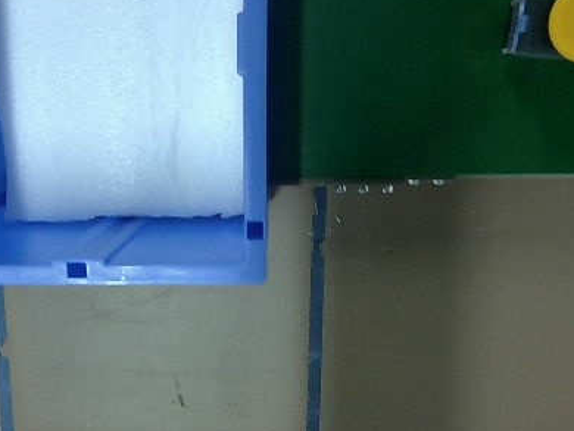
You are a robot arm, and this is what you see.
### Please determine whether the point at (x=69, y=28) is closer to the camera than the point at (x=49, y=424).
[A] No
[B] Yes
[B]

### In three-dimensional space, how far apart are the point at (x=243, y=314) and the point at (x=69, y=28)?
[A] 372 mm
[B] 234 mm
[B]

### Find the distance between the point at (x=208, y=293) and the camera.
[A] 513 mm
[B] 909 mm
[A]

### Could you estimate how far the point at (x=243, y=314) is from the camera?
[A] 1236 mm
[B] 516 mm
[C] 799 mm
[B]

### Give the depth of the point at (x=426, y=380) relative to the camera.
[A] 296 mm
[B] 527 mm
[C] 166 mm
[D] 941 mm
[B]

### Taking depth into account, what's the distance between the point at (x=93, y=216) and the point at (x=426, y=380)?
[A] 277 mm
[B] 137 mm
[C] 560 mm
[A]

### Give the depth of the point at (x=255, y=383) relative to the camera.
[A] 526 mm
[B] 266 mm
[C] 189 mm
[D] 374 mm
[A]

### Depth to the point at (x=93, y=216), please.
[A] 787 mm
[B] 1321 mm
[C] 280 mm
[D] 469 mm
[D]

